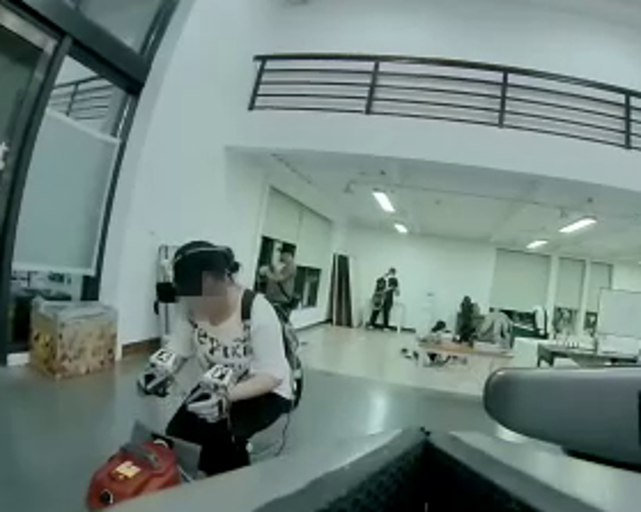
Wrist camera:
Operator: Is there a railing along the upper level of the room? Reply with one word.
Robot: Yes
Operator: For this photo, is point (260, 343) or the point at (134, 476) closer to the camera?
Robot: point at (134, 476)
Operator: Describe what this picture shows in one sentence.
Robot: A person in a headset and gloves crouches beside a red object on the floor of a large white room, with other people and tables in the background.
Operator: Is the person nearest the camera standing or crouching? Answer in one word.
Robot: Crouching
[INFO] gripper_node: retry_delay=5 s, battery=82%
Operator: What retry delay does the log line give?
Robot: 5 s
